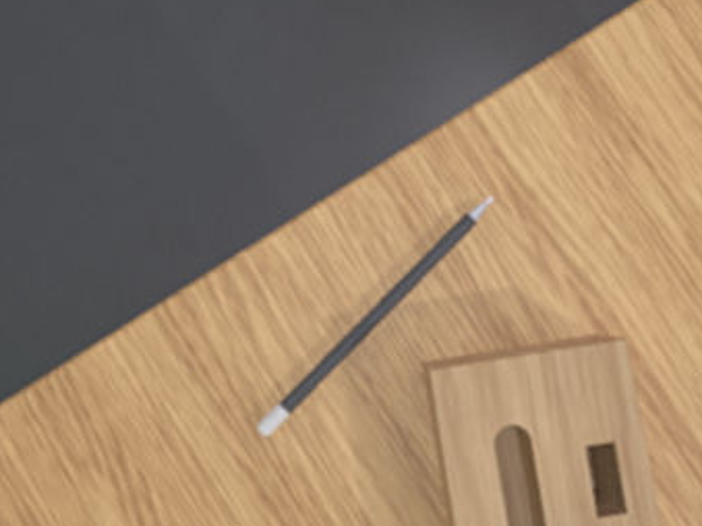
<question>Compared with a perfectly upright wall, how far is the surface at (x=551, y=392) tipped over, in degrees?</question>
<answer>90</answer>
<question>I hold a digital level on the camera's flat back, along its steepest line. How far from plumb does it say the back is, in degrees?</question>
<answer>87</answer>
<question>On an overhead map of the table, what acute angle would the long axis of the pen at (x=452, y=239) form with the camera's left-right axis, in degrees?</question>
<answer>45</answer>
